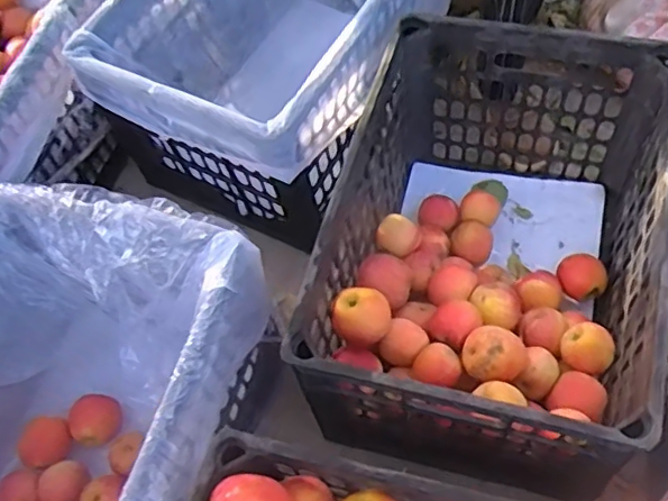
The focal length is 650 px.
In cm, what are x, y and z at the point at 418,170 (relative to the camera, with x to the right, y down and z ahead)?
(13.5, -12.7, 103.2)

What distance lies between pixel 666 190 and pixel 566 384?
234 millimetres

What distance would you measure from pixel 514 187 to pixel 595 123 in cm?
15.6

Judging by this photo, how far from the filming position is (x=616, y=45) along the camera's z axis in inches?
30.60

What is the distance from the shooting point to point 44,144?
3.122 ft

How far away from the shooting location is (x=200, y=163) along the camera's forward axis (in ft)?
3.186

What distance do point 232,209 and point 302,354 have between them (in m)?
0.470

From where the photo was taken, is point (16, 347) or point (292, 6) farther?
point (292, 6)

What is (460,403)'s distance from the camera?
1.880 feet

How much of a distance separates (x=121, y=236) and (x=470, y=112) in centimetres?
51.8

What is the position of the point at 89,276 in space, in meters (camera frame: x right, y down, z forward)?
(-0.273, 0.030, 0.735)

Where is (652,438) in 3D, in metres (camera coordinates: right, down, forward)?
(0.268, 0.158, 0.523)

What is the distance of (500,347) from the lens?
2.251 ft

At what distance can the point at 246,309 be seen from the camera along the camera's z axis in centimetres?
71.1

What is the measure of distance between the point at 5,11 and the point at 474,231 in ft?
2.901

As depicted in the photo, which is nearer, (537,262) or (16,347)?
(16,347)

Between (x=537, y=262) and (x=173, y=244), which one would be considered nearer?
(x=173, y=244)

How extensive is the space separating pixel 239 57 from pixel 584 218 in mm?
640

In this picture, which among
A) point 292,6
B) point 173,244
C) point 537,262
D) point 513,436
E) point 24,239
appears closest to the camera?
point 513,436

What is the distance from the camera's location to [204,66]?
1.112m

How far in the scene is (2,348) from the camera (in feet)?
2.668

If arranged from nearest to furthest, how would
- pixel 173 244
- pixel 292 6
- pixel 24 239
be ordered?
pixel 173 244
pixel 24 239
pixel 292 6

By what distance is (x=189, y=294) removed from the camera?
2.606 feet
